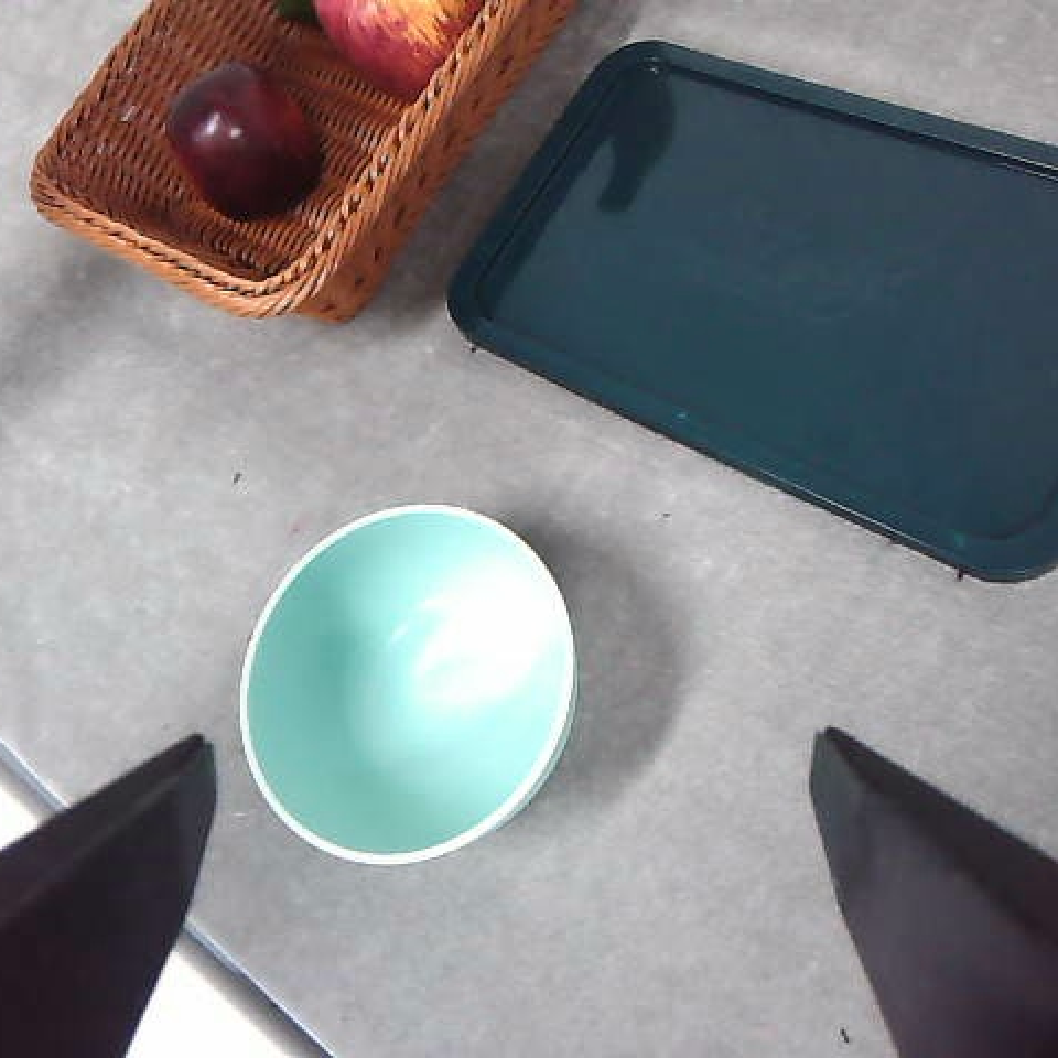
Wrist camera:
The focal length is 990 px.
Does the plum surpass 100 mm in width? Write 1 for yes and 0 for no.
0

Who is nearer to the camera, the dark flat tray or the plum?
The dark flat tray sits closer.

